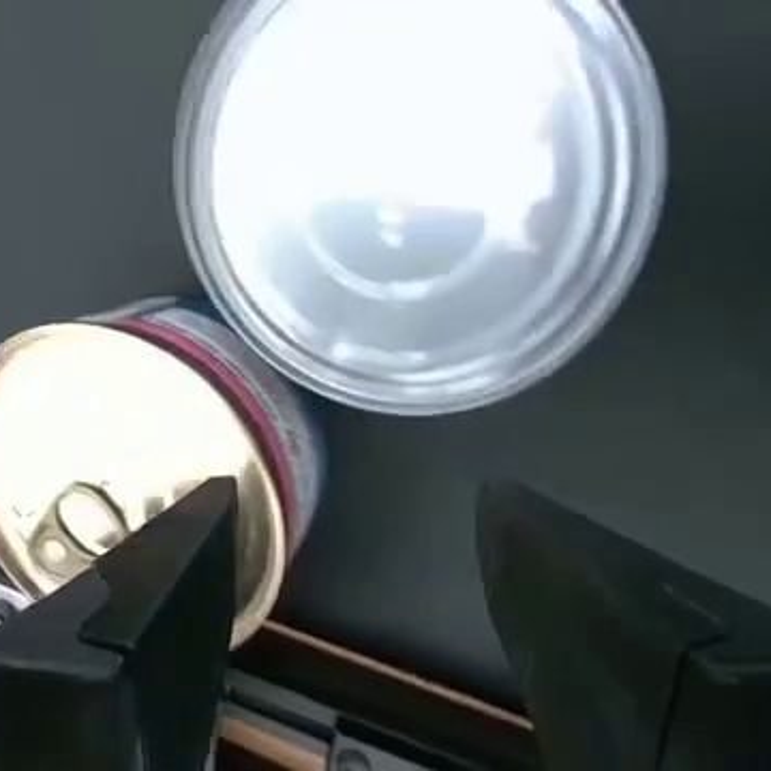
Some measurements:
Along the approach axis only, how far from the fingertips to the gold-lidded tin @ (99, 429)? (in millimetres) 42 mm
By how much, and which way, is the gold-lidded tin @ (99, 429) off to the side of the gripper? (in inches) 2.0 in left
